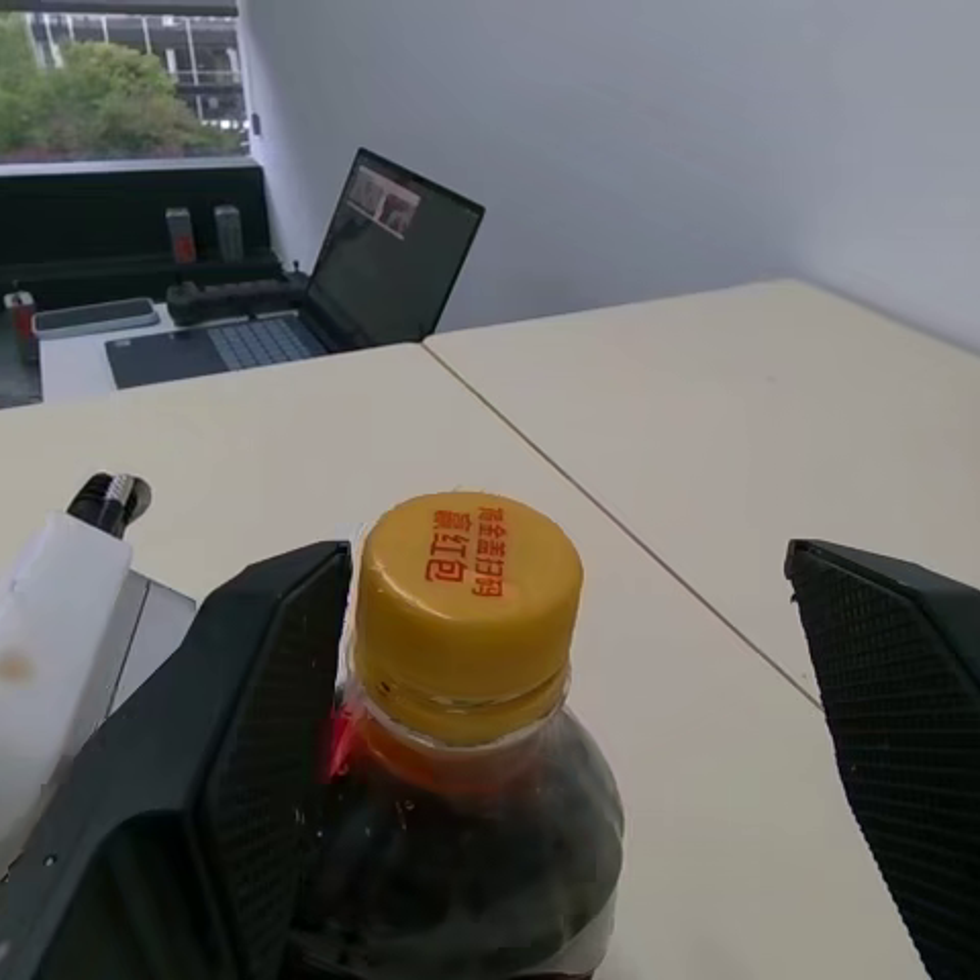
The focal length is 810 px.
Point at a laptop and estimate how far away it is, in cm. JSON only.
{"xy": [401, 235], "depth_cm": 90.0}
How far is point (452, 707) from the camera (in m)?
0.091
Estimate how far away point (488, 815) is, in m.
0.098
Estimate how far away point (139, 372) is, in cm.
90.6
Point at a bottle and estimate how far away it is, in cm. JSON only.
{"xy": [468, 838], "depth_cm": 9.9}
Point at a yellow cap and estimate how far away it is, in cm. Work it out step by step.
Location: (468, 591)
Opposite edges: (446, 741), (483, 495)
Span in pixels = sqrt((483 - 446)^2 + (741 - 495)^2) = 249 px
Real span ≈ 3.0 cm
Distance = focal length * real span / span in pixels = 810 * 3.0 / 249 = 9.8 cm
